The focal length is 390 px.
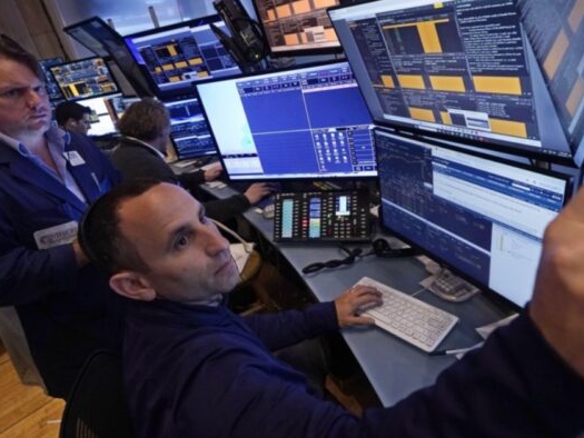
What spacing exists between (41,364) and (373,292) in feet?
4.11

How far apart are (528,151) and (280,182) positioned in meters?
1.18

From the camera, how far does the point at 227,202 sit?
6.24 ft

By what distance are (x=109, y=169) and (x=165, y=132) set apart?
64cm

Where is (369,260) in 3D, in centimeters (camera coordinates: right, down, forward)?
(27, 14, 133)

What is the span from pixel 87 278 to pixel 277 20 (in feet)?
4.02

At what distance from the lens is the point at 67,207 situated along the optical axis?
57.3 inches

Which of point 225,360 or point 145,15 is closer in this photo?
point 225,360

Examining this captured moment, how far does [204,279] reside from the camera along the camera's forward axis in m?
0.98

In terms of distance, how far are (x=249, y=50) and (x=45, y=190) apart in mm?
1018

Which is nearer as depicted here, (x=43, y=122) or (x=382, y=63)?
(x=382, y=63)

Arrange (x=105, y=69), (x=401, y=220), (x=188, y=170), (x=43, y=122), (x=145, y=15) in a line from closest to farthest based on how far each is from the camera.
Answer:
(x=401, y=220) < (x=43, y=122) < (x=188, y=170) < (x=105, y=69) < (x=145, y=15)

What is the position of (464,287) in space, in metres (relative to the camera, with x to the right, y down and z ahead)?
(0.49, 0.19, 1.08)

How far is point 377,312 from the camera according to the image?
1046mm

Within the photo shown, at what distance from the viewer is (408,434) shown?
16.5 inches

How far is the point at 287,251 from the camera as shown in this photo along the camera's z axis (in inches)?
59.0

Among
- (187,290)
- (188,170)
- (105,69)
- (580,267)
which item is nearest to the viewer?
(580,267)

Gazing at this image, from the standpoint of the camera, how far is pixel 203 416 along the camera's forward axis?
2.21 feet

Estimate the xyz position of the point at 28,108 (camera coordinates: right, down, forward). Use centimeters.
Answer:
(-91, -39, 145)

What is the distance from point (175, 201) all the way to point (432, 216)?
675 mm

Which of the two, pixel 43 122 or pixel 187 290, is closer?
pixel 187 290

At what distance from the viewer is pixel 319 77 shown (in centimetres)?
135

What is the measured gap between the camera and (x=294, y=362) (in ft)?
4.69
